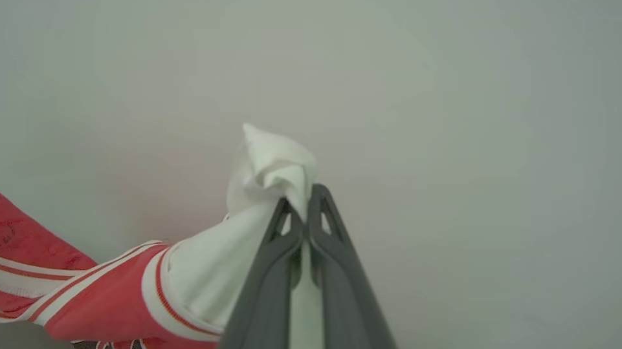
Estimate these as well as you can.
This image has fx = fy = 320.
<question>nearer the camera? the surface at (185, 134) or the surface at (460, 118)
Answer in a sentence.</question>
<answer>It's the surface at (460, 118).</answer>
<question>Looking at this photo, would you say the surface at (309, 4) is nearer to the camera than the surface at (147, 169)? Yes or no?</question>
<answer>yes</answer>
<question>closer one? the surface at (601, 63) / the surface at (218, 115)
Tell me briefly.</question>
<answer>The surface at (601, 63), I think.</answer>
<question>Depth to the surface at (271, 9), please. Answer in a sentence.</question>
<answer>It's 25.0 cm away.</answer>
<question>How long would a straight line from the surface at (460, 118) to the surface at (309, 4) be? Tell me briefly.</question>
<answer>15.0 cm or so.</answer>
